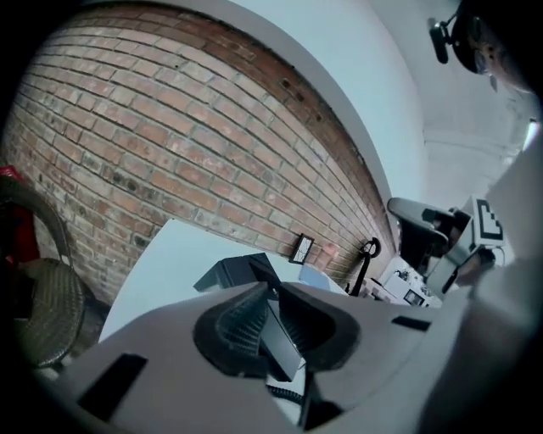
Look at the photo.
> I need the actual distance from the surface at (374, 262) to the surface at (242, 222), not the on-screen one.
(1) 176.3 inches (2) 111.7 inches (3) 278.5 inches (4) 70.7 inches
(4) 70.7 inches
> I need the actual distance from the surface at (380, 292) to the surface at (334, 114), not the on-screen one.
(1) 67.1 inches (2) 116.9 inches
(1) 67.1 inches
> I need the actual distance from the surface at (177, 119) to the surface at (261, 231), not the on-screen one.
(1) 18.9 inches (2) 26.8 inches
(1) 18.9 inches
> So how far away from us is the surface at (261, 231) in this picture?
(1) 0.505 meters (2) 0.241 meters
(1) 0.505 meters
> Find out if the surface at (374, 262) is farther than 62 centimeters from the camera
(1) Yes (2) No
(1) Yes
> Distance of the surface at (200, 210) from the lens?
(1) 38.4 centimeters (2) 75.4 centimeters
(1) 38.4 centimeters
